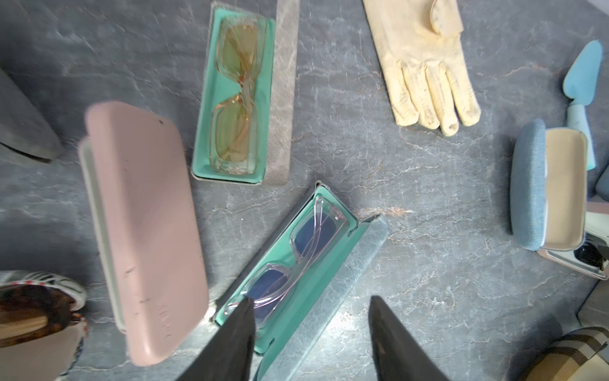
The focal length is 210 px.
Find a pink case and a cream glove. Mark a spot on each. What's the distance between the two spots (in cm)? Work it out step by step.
Pink case: pixel (136, 140), depth ~ 14.4 cm
Cream glove: pixel (417, 28), depth ~ 27.6 cm
Gap across the image ~ 30.6 cm
Depth gap = 27.6 - 14.4 = 13.2 cm
Total distance = sqrt(gap across the image**2 + depth gap**2) = sqrt(30.6**2 + 13.2**2) = 33.3 cm
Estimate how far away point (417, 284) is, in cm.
27.2
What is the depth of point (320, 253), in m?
0.231
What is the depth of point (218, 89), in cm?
20.7
